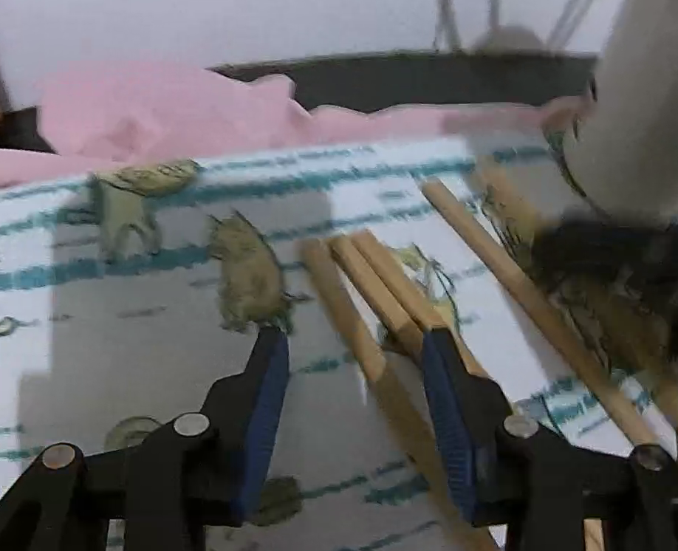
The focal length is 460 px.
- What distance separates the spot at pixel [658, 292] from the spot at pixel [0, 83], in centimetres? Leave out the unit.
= 30.2
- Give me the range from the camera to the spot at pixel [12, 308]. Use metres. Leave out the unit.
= 0.120
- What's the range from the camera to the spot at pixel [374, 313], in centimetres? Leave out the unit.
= 14.9
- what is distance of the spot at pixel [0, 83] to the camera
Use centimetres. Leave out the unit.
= 17.2
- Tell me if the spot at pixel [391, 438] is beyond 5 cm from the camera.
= yes
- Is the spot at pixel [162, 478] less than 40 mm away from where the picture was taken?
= no
